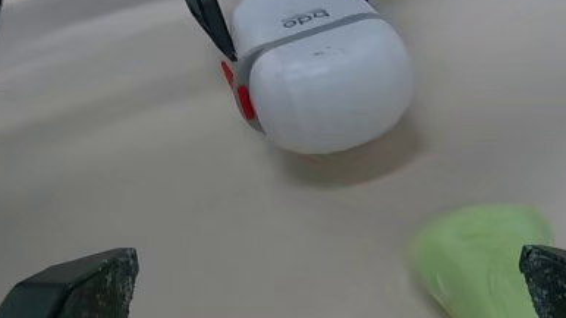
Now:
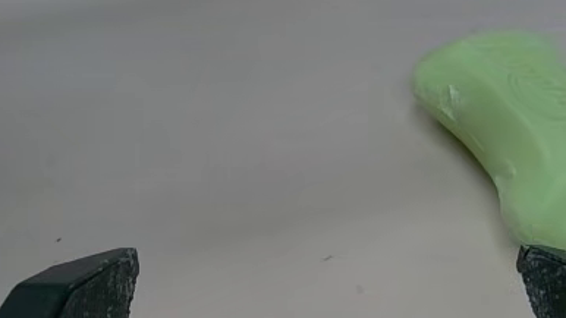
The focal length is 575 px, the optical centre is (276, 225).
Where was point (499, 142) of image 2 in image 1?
out of view
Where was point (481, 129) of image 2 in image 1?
out of view
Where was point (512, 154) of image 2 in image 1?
out of view
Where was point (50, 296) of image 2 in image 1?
on the gripper
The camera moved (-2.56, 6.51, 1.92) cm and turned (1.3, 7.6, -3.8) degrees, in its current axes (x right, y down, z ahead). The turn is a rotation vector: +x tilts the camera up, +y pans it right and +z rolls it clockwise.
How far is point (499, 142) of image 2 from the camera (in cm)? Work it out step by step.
Match in image 1: out of view, so can't triangulate
Estimated depth ≈ 15.6 cm
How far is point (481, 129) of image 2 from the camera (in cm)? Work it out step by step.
Match in image 1: out of view, so can't triangulate
Estimated depth ≈ 16.1 cm
